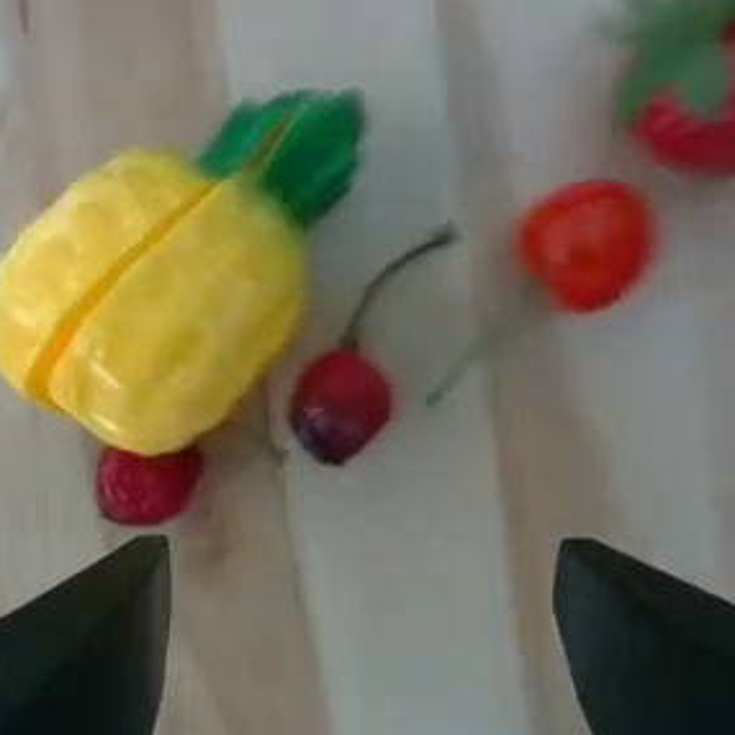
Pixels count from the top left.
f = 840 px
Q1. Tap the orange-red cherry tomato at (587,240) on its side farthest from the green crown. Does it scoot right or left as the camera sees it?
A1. left

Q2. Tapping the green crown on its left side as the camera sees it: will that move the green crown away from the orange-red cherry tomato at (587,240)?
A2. no

